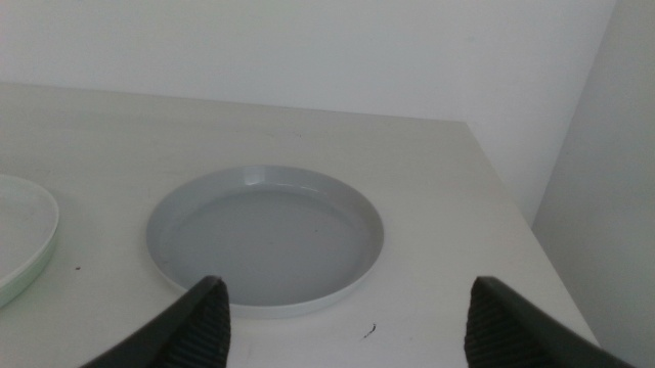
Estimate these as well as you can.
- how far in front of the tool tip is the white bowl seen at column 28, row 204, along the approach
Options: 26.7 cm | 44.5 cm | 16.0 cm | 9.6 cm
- 26.7 cm
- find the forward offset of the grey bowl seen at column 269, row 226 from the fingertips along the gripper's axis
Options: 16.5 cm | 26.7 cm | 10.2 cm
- 26.7 cm
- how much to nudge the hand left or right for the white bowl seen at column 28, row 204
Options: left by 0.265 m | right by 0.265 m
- left by 0.265 m
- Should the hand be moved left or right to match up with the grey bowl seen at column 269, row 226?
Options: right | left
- left
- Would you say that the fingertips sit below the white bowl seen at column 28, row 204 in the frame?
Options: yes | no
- yes
